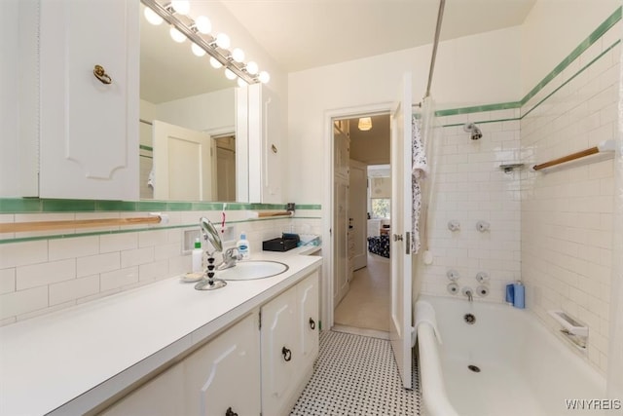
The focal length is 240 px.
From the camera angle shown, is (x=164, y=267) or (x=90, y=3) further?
(x=164, y=267)

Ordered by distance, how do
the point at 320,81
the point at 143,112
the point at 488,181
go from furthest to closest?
1. the point at 320,81
2. the point at 488,181
3. the point at 143,112

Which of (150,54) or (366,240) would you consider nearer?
(150,54)

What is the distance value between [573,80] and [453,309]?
1568mm

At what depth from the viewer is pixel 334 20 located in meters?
1.72

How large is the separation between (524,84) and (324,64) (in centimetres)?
157

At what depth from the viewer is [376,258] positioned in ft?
18.4

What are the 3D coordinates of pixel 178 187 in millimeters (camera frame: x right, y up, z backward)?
(-697, 107, -1271)

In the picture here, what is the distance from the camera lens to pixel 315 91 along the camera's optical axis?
2.32 metres

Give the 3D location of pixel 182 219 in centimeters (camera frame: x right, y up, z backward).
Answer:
(-67, -6, -125)

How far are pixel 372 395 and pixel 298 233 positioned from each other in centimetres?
134

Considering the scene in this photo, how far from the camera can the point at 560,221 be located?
4.42 feet

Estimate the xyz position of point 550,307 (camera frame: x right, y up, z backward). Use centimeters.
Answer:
(142, -59, -143)

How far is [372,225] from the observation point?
22.3 ft

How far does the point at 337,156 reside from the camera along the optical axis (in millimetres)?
2830

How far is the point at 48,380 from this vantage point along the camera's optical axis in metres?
0.48

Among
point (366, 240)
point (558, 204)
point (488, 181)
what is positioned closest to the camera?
point (558, 204)

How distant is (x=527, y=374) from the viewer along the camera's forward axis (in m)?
1.49

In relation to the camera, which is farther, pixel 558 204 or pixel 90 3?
pixel 558 204

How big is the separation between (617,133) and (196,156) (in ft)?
5.61

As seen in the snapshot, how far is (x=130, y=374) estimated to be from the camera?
0.52 metres

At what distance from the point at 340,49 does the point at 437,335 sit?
2.26 m

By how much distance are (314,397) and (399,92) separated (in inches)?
81.1
